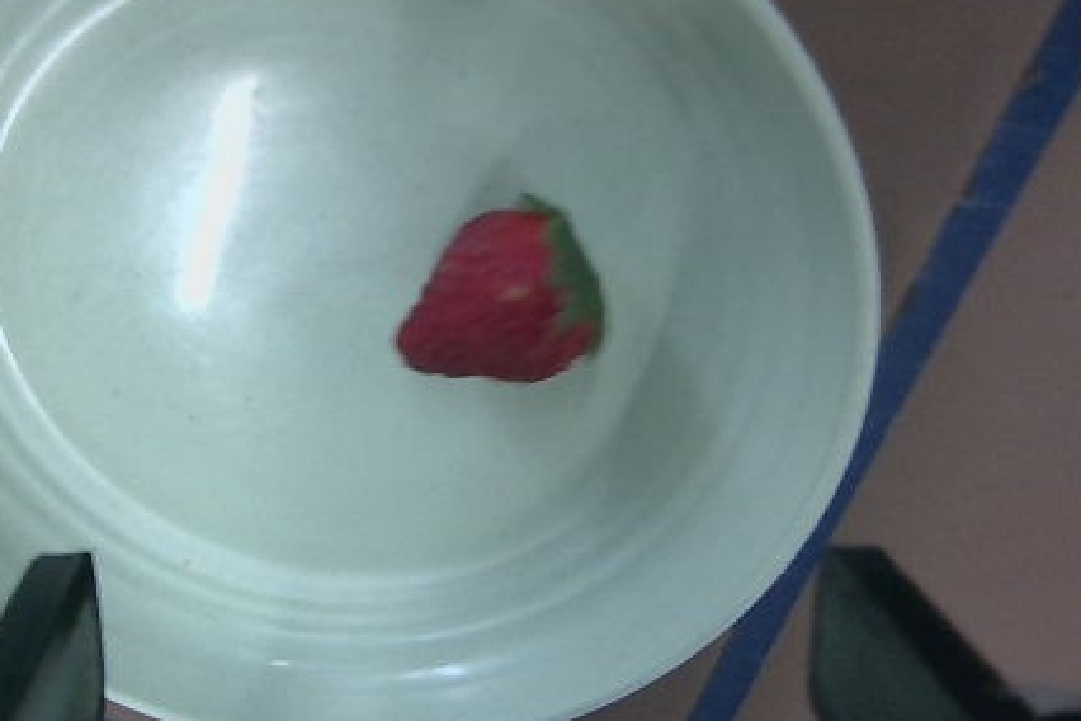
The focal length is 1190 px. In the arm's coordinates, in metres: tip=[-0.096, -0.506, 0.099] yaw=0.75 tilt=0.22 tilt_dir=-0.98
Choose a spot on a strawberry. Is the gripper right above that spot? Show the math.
Strawberry: at (508, 310)
Where the gripper would land: (447, 327)
Error right in the picture ~ 0.011 m
Error up in the picture ~ 0.003 m
Picture right, in the arm's axes = (cos(yaw), sin(yaw)) = (cos(0.75), sin(0.75)) = (0.732, 0.682)
Picture up, in the arm's axes = (-sin(yaw), cos(yaw)) = (-0.682, 0.732)
Move = error right * picture right + error up * picture up = 0.011 * (0.732, 0.682) + 0.003 * (-0.682, 0.732) = (0.006, 0.010) m
New position = tip + move = (-0.096, -0.506) + (0.006, 0.010) = (-0.090, -0.496) m
Distance to move = sqrt(0.006**2 + 0.010**2) = 0.012 m
Lined up (within 0.02 m)? 0.012 < 0.02, so yes
